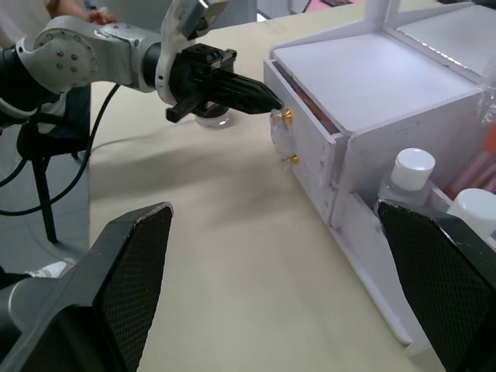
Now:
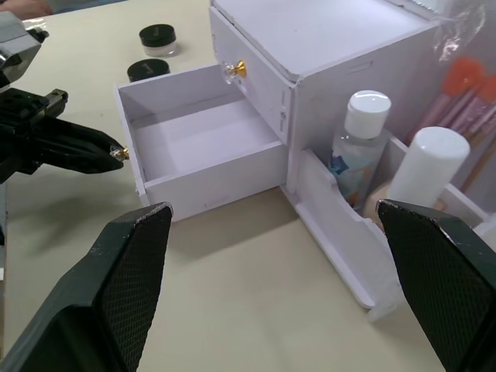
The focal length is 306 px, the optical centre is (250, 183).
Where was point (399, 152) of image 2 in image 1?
[441, 203]
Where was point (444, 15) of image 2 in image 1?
[488, 83]
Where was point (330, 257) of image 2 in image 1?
[370, 293]
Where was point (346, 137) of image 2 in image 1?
[391, 186]
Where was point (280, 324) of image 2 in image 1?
[321, 351]
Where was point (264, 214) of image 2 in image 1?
[309, 247]
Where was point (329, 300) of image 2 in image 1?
[368, 333]
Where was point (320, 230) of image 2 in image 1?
[361, 267]
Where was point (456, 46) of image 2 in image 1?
out of view
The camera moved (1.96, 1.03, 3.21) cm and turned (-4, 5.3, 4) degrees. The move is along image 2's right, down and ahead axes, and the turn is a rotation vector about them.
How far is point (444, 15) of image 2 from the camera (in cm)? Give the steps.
Same point in image 1: (488, 83)
Lens distortion: small
With the camera's turn undone = (488, 83) rotated by (4, -5.3, -4) degrees = (443, 51)
Shift in y = 51 - 15 = 36 px
Pixels from centre = 51 - 183 = -132 px
Depth = (focal length * move down - pixels from centre * move ahead) / shift = (306 * 1.03 - (-132) * 3.21) / 36 = (315.18 - (-423.72)) / 36 = 738.9 / 36 = 20.5 cm
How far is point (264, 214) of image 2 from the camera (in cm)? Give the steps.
Same point in image 1: (309, 247)
Lens distortion: small
With the camera's turn undone = (309, 247) rotated by (4, -5.3, -4) degrees = (283, 221)
Shift in x = 283 - 264 = 19 px
Pixels from centre = 283 - 250 = 33 px
Depth = (focal length * move right - pixels from centre * move ahead) / shift = (306 * 1.96 - 33 * 3.21) / 19 = (599.76 - 105.93) / 19 = 493.83 / 19 = 26.0 cm
